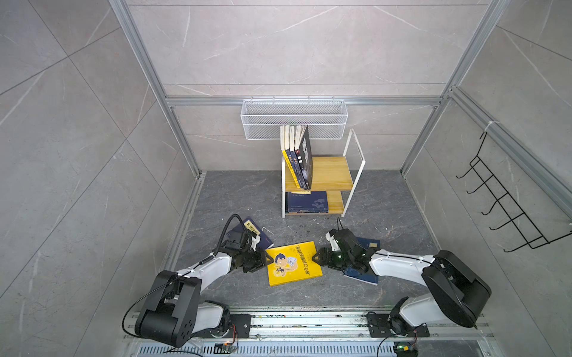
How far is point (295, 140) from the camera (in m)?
0.763
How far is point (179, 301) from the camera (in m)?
0.430
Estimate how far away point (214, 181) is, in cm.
119.2
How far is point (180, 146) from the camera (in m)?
1.096
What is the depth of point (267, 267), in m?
0.863
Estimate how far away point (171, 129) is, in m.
1.019
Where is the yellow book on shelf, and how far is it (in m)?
(282, 129), 0.802 m
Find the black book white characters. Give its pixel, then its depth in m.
(303, 151), 0.802 m
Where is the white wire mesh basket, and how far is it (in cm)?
(331, 117), 92.5 cm
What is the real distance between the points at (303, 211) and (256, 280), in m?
0.349
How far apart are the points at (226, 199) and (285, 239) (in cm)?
37.9
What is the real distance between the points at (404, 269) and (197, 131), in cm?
104.1
